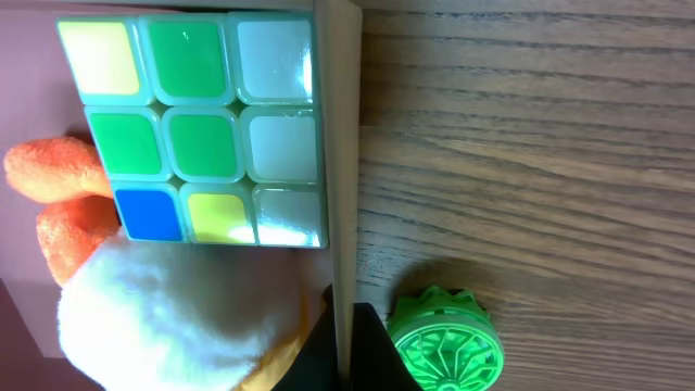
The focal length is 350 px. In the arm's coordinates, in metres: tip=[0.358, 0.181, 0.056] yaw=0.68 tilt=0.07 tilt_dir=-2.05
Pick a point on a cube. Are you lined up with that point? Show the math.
Cube: at (283, 144)
Going straight down, the gripper lands at: (354, 209)
Gap right in the picture ≈ -0.014 m
Gap up in the picture ≈ 0.048 m
Picture right, in the arm's axes = (cos(yaw), sin(yaw)) = (cos(0.68), sin(0.68)) = (0.778, 0.629)
Picture up, in the arm's axes = (-sin(yaw), cos(yaw)) = (-0.629, 0.778)
Move = gap right * picture right + gap up * picture up = -0.014 * (0.778, 0.629) + 0.048 * (-0.629, 0.778) = (-0.041, 0.029) m
New position = tip + move = (0.358, 0.181) + (-0.041, 0.029) = (0.317, 0.210) m
Distance to move = sqrt((-0.041)^2 + 0.029^2) = 0.050 m
Lined up (within 0.02 m)? 0.050 >= 0.02, so no
